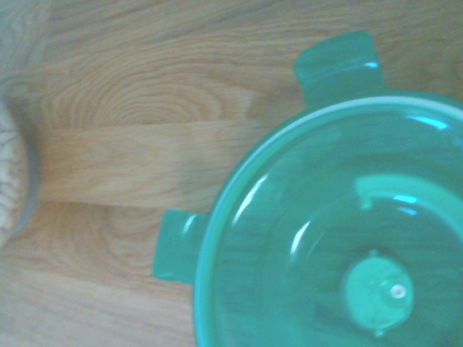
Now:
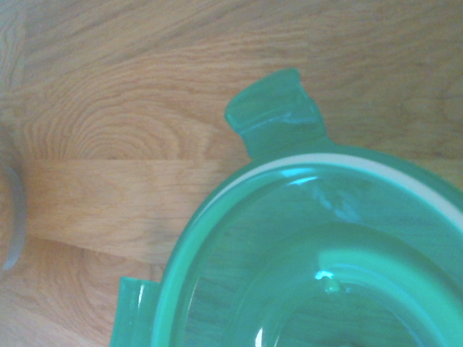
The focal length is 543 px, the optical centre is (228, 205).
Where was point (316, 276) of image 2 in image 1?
[351, 197]
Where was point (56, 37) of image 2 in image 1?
[87, 21]
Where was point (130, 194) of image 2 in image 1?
[165, 152]
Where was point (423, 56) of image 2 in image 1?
[443, 34]
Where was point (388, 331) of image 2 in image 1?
[411, 234]
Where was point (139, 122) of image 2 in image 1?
[178, 91]
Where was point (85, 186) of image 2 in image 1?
[114, 149]
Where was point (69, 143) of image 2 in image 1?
[97, 113]
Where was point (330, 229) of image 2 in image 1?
[366, 161]
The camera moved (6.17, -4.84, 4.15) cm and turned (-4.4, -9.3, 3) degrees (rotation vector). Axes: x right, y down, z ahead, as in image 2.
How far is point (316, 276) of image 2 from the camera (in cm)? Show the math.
Same point in image 1: (351, 197)
Lens distortion: small
Corrected for the turn = (351, 197) rotated by (4.4, 9.3, -3) degrees = (447, 144)
Parallax in y = 144 - 276 = -132 px
Pixels from centre = 144 - 205 = -61 px
Depth = (focal length * move down - pixels from centre * move ahead) / parallax = (543 * (-4.84) - (-61) * 4.15) / (-132) = (-2628.12 - (-253.15)) / (-132) = -2374.97 / (-132) = 18.0 cm
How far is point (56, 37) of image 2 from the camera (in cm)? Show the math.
Same point in image 1: (87, 21)
Lens distortion: small
Corrected for the turn = (87, 21) rotated by (4.4, 9.3, -3) degrees = (165, -15)
Parallax in x = 165 - 56 = 109 px
Pixels from centre = 165 - 228 = -63 px
Depth = (focal length * move right - pixels from centre * move ahead) / parallax = (543 * 6.17 - (-63) * 4.15) / 109 = (3350.31 - (-261.45)) / 109 = 3611.76 / 109 = 33.1 cm
